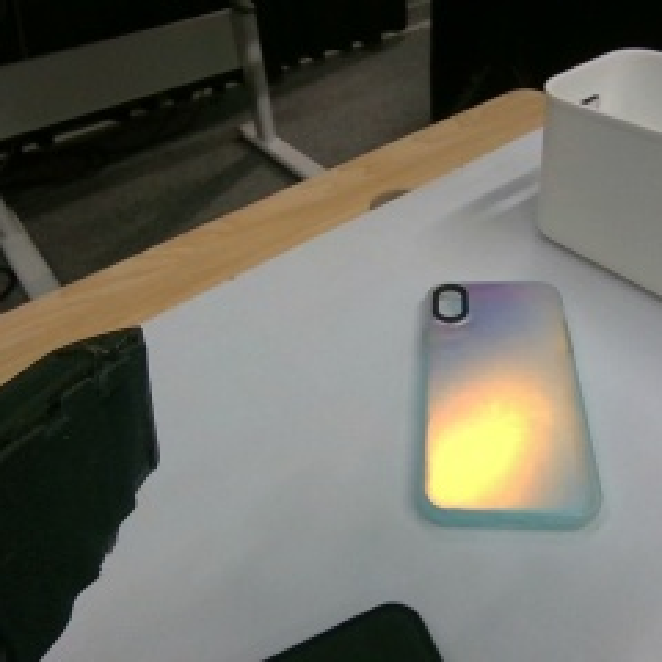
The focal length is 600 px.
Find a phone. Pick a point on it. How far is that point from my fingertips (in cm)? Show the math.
Where the fingertips would meet: pixel (442, 371), depth ≈ 11.4 cm
Phone: pixel (506, 459), depth ≈ 25.9 cm
Forward = object depth − fingertip depth = 25.9 − 11.4 = 14.5 cm
Right of the fingertips ≈ 4.0 cm
Down from the fingertips ≈ 4.7 cm
Straight-line distance = √(forward² + right² + down²) = √(14.5² + 4.0² + 4.7²) = 15.8 cm
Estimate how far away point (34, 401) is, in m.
0.064
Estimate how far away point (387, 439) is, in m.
0.275
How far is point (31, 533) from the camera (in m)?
0.062
